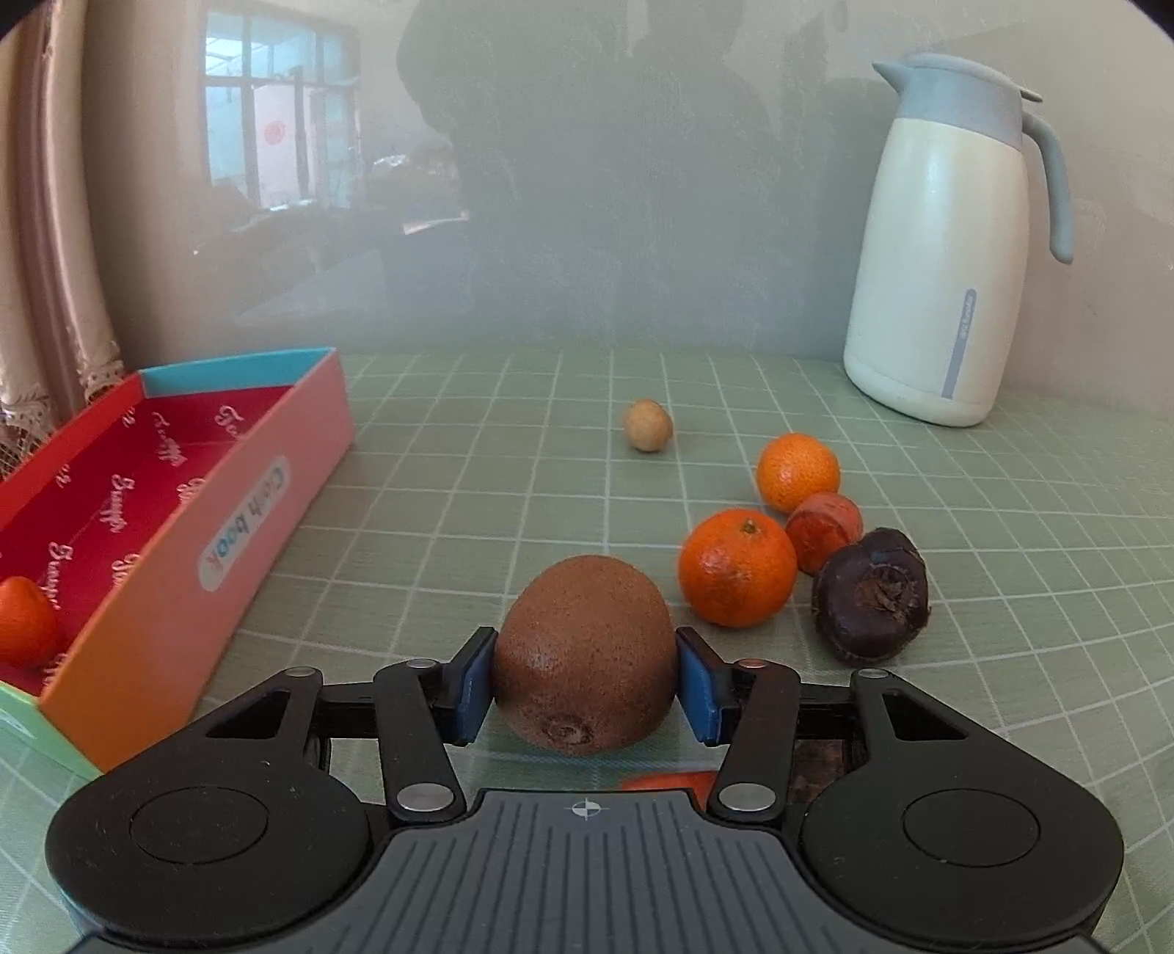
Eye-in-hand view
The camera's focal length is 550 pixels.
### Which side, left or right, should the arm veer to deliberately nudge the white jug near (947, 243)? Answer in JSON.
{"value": "right"}

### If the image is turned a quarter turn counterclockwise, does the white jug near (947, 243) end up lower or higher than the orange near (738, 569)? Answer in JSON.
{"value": "higher"}

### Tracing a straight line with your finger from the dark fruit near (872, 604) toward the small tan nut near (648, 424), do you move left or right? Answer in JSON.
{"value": "left"}

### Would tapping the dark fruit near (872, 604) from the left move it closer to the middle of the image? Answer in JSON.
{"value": "no"}

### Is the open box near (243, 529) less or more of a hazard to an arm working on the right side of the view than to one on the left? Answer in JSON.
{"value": "less"}

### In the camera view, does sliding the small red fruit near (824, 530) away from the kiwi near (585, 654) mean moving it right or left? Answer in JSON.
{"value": "right"}

